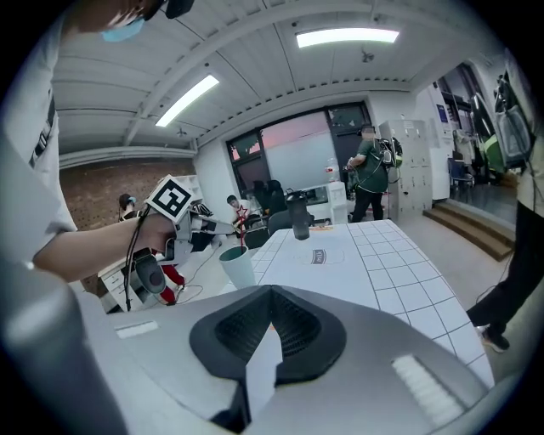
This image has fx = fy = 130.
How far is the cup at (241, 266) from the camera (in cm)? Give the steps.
Physical span ≈ 7.3 cm
Endpoints: (223, 270), (252, 264)
Span in pixels = √((252 − 223)² + (270 − 264)²) = 30 px
Distance = focal length × physical span ÷ span in pixels = 130 × 7.3 ÷ 30 = 31.6 cm
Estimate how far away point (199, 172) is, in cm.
313.5
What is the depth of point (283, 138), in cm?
268.6
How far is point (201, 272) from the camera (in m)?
2.031
